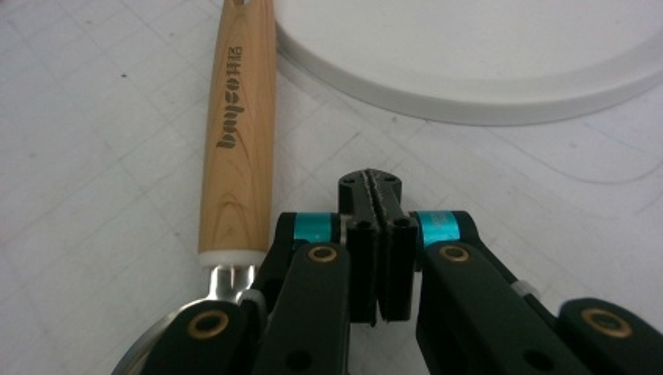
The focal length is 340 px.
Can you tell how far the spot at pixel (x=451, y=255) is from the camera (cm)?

The spot at pixel (x=451, y=255) sits about 7.0 cm away.

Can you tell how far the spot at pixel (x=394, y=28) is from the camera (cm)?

The spot at pixel (x=394, y=28) sits about 13.5 cm away.

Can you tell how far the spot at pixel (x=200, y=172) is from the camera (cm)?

The spot at pixel (x=200, y=172) sits about 12.6 cm away.

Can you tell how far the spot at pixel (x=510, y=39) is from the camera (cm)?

The spot at pixel (x=510, y=39) sits about 12.8 cm away.

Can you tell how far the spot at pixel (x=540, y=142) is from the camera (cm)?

The spot at pixel (x=540, y=142) sits about 12.0 cm away.

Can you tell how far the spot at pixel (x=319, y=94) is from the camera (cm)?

The spot at pixel (x=319, y=94) sits about 13.7 cm away.

